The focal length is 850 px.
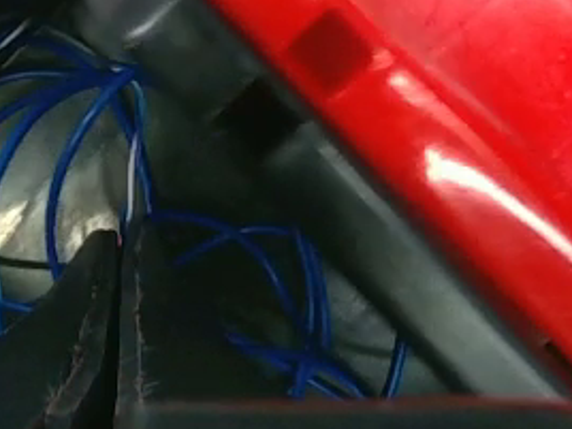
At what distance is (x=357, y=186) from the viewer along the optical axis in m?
0.091

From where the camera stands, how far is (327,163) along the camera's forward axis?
9.0cm

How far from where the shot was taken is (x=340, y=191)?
0.091 meters

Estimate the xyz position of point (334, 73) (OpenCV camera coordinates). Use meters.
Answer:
(0.005, -0.015, 0.091)

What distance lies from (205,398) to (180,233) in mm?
86

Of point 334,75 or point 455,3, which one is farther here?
point 455,3

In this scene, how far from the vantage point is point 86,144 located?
0.522ft

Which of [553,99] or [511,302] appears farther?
[553,99]

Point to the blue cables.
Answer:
(3, 133)

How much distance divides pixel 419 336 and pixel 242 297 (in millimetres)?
73

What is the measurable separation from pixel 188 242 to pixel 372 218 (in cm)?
7.7

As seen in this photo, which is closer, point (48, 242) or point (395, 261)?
point (395, 261)

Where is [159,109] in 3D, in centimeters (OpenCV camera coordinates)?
(-2.4, -2.0, 15.7)

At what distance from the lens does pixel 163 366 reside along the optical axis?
0.086m

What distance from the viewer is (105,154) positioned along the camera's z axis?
16.0cm

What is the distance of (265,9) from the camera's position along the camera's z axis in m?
0.089

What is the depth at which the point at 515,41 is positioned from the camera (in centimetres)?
16.3
